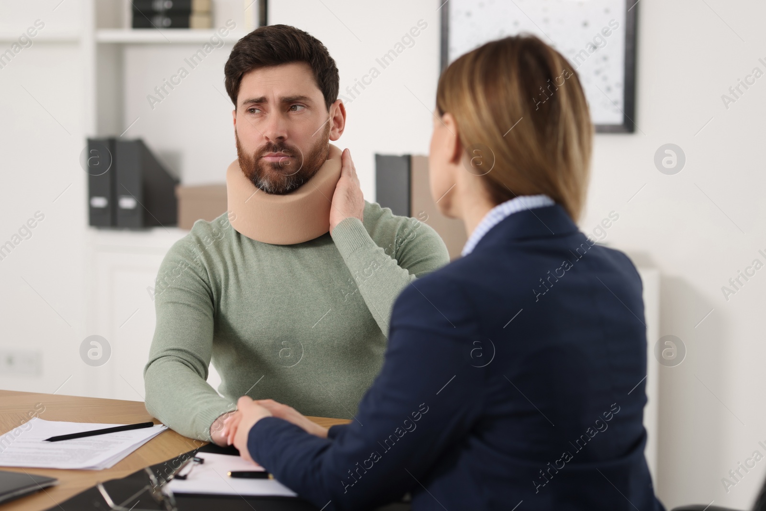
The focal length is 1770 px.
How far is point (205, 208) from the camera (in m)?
4.58
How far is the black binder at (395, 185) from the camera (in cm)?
429.0
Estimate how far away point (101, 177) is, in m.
4.68
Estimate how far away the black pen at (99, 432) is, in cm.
321.2
